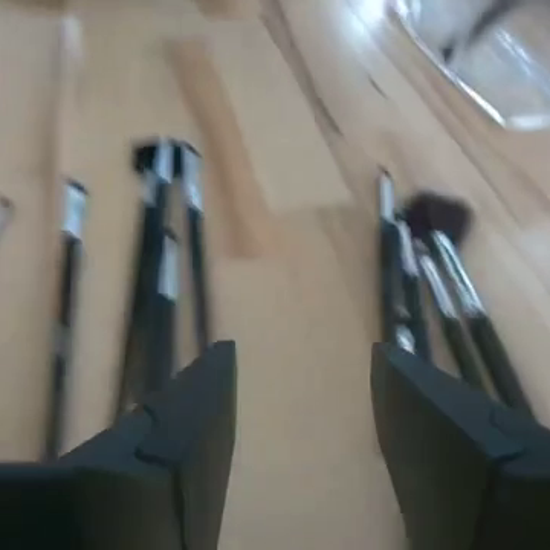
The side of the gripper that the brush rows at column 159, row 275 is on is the left.
